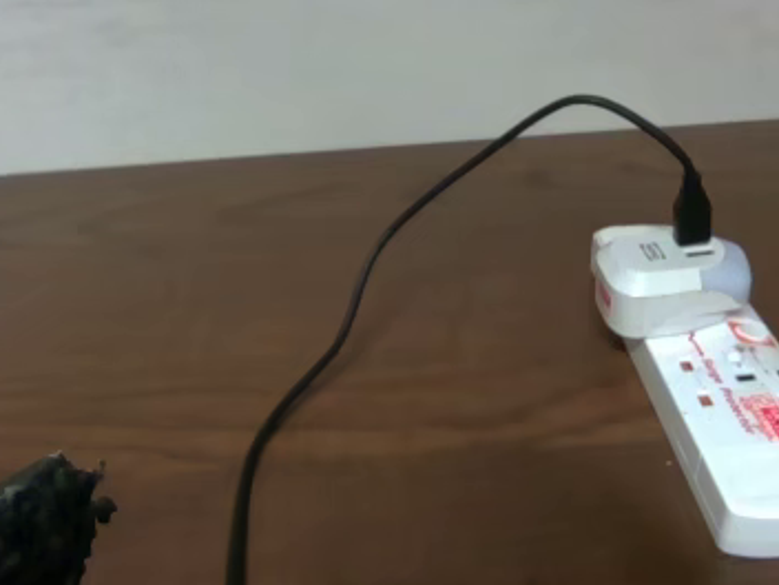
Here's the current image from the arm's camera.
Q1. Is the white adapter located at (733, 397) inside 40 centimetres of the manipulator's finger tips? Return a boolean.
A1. True

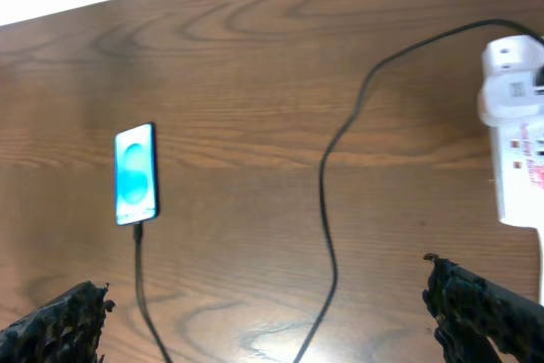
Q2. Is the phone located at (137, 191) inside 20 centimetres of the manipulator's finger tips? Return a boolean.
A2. False

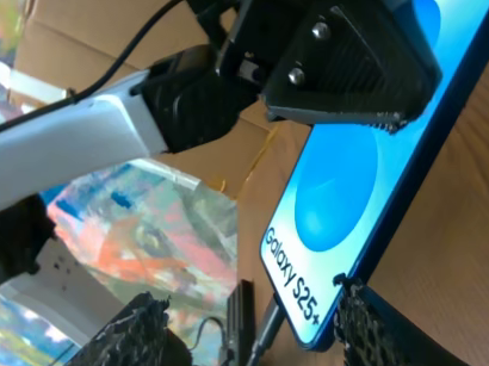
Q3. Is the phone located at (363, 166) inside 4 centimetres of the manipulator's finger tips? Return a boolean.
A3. False

